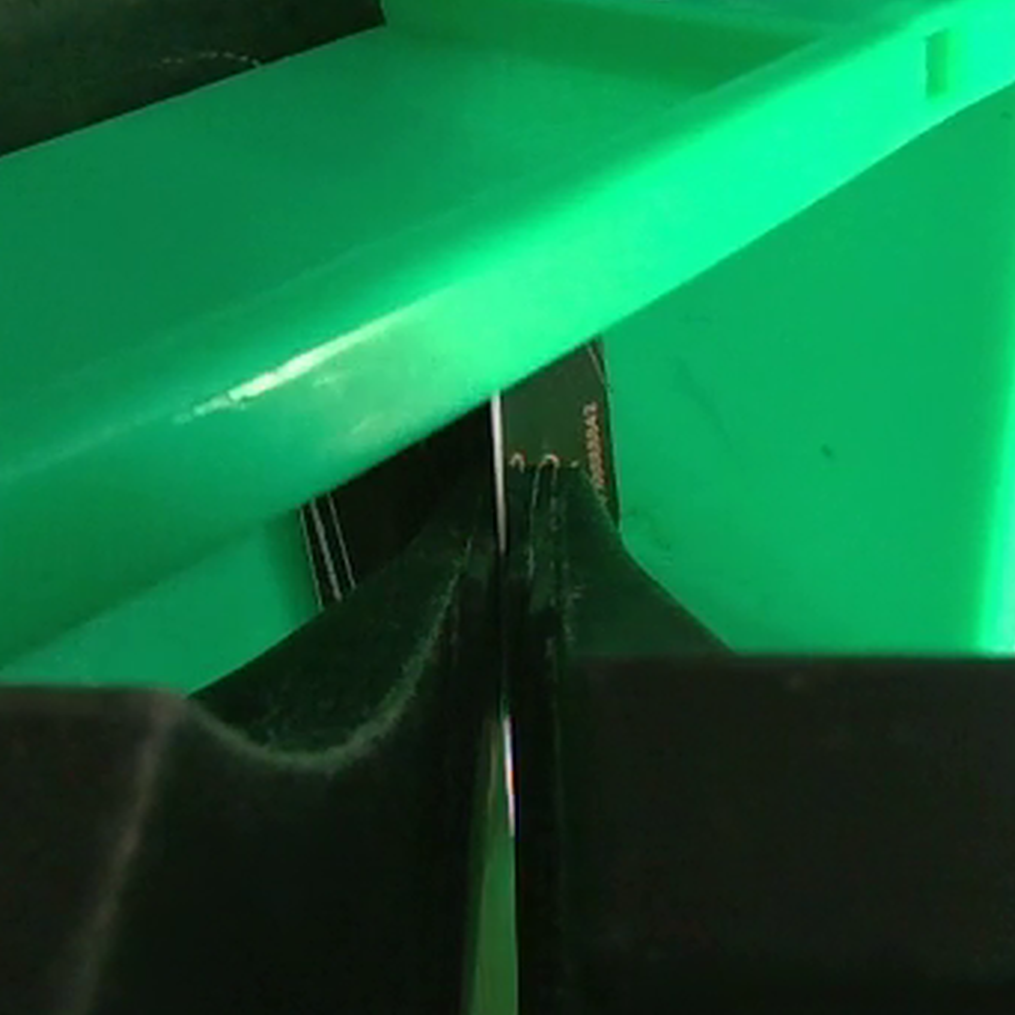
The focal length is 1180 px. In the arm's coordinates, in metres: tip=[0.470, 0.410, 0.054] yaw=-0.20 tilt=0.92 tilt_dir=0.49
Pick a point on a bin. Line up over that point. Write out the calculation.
Bin: pixel (814, 108)
Going straight down, the gripper lands at: (359, 415)
Gap right in the picture ≈ -0.016 m (as if seen from straight overhead; perspective puts the point's pixel right of the landing spot)
Gap up in the picture ≈ 0.054 m
Picture right, in the arm's axes = (cos(yaw), sin(yaw)) = (cos(-0.20), sin(-0.20)) = (0.980, -0.199)
Picture up, in the arm's axes = (-sin(yaw), cos(yaw)) = (0.199, 0.980)
Move = gap right · picture right + gap up · picture up = -0.016 · (0.980, -0.199) + 0.054 · (0.199, 0.980) = (-0.005, 0.056) m
Target = tip + move = (0.470, 0.410) + (-0.005, 0.056) = (0.465, 0.466) m
Distance to move = √((-0.005)² + 0.056²) = 0.056 m
Lined up before moving (within 0.02 m)? 0.056 ≥ 0.02, so no
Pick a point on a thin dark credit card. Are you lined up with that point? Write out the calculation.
Thin dark credit card: pixel (581, 427)
Going straight down, the gripper lands at: (359, 415)
Gap right in the picture ≈ 0.036 m
Gap up in the picture ≈ -0.010 m
Picture right, in the arm's axes = (cos(yaw), sin(yaw)) = (cos(-0.20), sin(-0.20)) = (0.980, -0.199)
Picture up, in the arm's axes = (-sin(yaw), cos(yaw)) = (0.199, 0.980)
Move = gap right · picture right + gap up · picture up = 0.036 · (0.980, -0.199) + (-0.010) · (0.199, 0.980) = (0.033, -0.017) m
Target = tip + move = (0.470, 0.410) + (0.033, -0.017) = (0.503, 0.393) m
Distance to move = √(0.033² + (-0.017)²) = 0.037 m
Lined up (within 0.02 m)? 0.037 ≥ 0.02, so no
